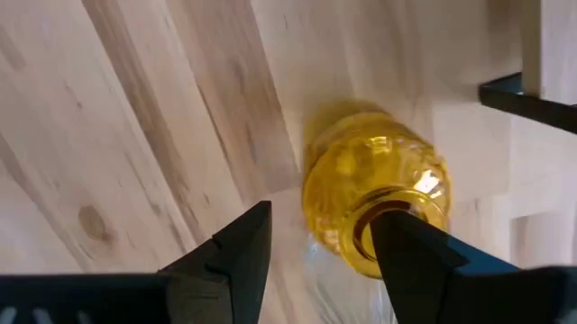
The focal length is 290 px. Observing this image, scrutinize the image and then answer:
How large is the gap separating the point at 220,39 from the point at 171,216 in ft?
0.41

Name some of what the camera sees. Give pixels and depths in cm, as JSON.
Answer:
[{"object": "small amber vase", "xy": [374, 202], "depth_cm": 10.2}, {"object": "shelf rod", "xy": [528, 97], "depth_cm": 13.4}]

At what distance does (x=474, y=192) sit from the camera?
0.644 feet

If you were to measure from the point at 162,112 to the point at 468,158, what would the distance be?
0.20 metres

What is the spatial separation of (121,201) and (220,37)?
0.428ft

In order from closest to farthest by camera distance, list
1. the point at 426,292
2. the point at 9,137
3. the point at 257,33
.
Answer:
the point at 426,292
the point at 257,33
the point at 9,137

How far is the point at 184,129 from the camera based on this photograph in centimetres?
18.2

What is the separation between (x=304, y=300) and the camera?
0.760ft

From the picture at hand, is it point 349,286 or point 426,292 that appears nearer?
point 426,292

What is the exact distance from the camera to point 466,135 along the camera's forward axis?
0.597ft

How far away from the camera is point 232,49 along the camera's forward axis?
165 millimetres

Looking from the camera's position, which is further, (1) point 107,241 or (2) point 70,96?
(1) point 107,241

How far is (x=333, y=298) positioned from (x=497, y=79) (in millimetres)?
190

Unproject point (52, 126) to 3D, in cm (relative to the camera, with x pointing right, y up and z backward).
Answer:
(-15.2, 2.2, -18.1)

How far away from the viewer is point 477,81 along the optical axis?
6.69 inches

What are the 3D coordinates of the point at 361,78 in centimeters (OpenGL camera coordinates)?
(3.9, 4.9, -17.0)

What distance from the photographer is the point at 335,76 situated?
170mm

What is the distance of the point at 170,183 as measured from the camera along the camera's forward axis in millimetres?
195
